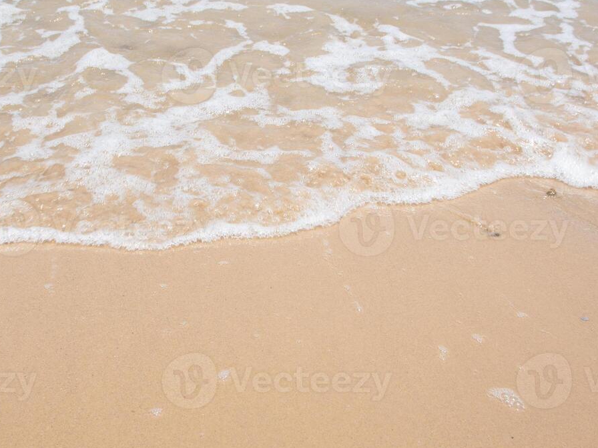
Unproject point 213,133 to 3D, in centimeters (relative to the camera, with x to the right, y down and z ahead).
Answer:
(-71, -74, 415)

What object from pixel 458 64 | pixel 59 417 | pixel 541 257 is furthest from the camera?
pixel 458 64

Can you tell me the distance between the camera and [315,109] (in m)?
4.58

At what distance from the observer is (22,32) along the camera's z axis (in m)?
5.78

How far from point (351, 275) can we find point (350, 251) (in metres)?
0.23

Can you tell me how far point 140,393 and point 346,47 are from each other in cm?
464

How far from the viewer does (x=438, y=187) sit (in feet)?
12.7

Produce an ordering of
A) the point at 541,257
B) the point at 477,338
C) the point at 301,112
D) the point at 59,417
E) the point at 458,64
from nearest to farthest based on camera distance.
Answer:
the point at 59,417
the point at 477,338
the point at 541,257
the point at 301,112
the point at 458,64

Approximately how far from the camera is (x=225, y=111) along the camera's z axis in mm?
4489

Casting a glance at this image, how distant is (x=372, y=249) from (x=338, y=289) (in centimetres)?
45

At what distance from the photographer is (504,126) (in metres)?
4.57

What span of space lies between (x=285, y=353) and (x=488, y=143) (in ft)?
9.08

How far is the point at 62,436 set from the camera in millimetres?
2009

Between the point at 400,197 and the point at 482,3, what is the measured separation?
4.74m

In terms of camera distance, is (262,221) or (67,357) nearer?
(67,357)

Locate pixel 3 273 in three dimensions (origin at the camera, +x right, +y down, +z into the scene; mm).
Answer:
(-1730, 285, 2781)

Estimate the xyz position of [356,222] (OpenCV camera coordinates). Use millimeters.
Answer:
(363, -7, 3430)

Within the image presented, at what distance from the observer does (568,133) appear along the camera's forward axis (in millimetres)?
4557

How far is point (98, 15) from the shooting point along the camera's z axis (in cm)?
628

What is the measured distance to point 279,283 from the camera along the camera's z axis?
9.49 ft

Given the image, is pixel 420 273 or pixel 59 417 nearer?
pixel 59 417

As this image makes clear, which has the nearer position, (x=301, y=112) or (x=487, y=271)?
(x=487, y=271)

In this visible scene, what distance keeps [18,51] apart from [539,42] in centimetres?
580
